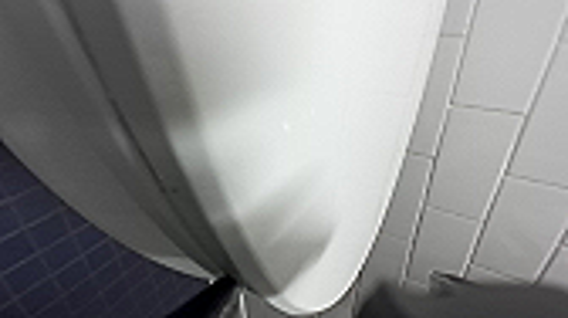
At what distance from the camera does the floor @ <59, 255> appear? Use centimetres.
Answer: 50.2 cm.
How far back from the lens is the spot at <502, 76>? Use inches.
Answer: 13.6 in.
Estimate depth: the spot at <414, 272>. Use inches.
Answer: 20.3 in.
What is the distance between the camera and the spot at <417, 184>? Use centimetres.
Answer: 45.0 cm.
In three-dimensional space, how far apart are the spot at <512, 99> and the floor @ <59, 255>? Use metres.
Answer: 0.690 m.
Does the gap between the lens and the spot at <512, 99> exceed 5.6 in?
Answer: Yes.
